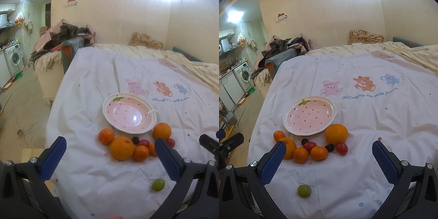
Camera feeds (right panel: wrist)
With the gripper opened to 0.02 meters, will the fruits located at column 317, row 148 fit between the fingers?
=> No.
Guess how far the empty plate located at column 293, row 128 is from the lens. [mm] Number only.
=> 342
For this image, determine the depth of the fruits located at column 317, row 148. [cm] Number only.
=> 25.0
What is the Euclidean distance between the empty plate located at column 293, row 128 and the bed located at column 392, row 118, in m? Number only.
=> 0.339
